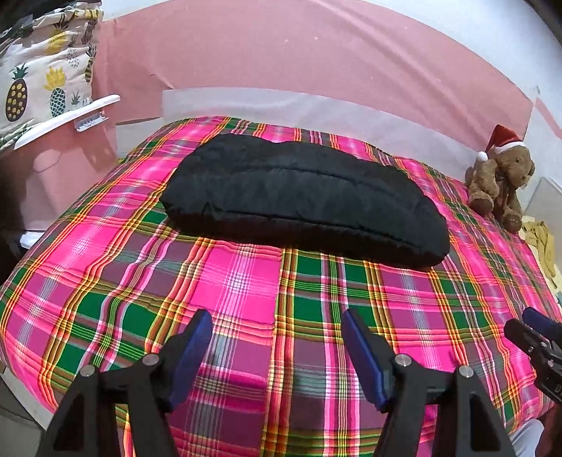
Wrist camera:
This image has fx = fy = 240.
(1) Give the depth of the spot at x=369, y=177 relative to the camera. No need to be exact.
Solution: That's 37 centimetres.
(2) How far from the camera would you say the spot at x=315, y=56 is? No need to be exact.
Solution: It's roughly 68 centimetres from the lens.
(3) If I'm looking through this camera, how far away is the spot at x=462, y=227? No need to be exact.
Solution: About 56 centimetres.
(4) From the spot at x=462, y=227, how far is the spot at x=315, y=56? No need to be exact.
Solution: About 76 centimetres.
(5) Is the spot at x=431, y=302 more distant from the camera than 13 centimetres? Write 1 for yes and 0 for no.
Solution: 1
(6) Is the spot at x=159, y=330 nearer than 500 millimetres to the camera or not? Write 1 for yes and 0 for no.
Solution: 1
